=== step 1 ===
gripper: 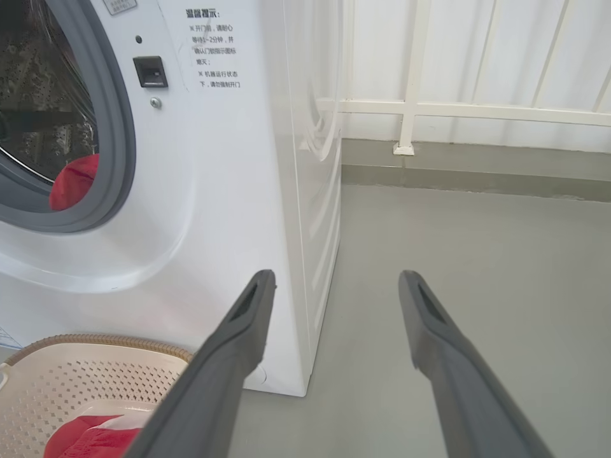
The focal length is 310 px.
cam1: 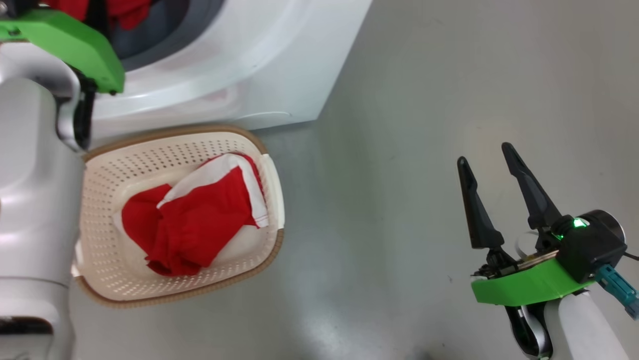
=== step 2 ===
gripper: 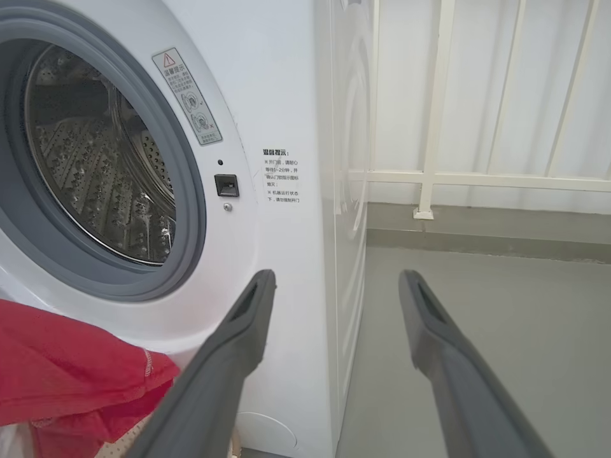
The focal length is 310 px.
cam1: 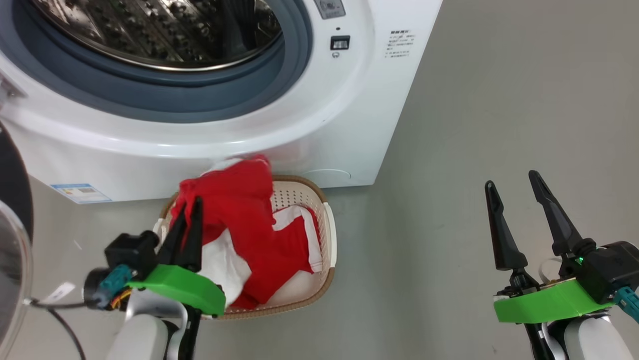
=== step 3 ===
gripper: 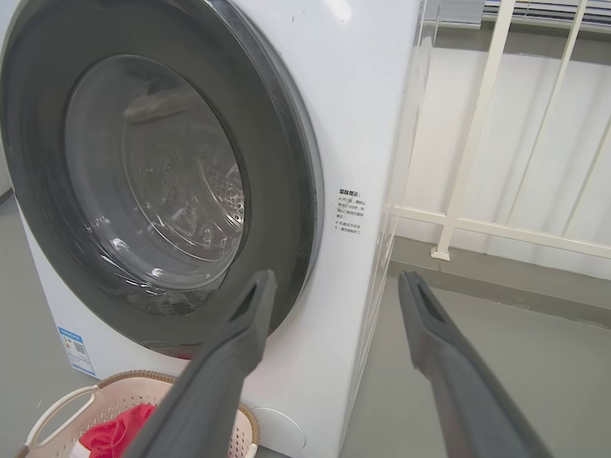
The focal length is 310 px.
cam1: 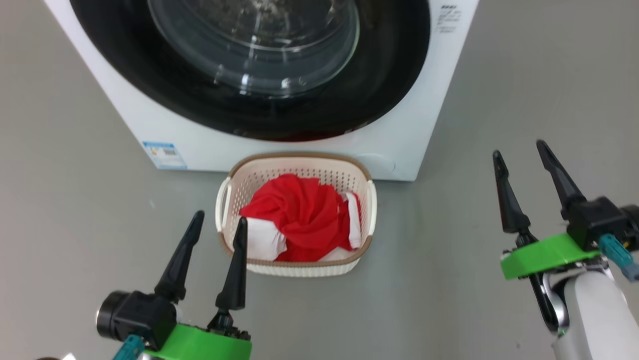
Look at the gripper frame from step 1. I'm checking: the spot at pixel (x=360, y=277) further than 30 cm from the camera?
yes
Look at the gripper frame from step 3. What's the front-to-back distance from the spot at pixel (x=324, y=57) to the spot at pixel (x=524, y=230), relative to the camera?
My estimate is 83.6 cm.
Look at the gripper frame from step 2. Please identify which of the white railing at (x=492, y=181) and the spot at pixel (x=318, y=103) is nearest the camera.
The spot at pixel (x=318, y=103) is closer.
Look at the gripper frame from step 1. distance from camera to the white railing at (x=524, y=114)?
Around 103.2 cm.
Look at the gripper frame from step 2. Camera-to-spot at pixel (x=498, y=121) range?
About 101.7 cm.
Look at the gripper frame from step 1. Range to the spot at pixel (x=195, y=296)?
Its depth is about 37.3 cm.
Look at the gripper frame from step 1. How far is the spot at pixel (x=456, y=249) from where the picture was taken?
I'd estimate 79.9 cm.
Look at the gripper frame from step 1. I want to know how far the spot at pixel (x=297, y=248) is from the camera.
34.4 cm.
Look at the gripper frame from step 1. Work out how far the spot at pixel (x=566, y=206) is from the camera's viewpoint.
The spot at pixel (x=566, y=206) sits about 94.6 cm away.
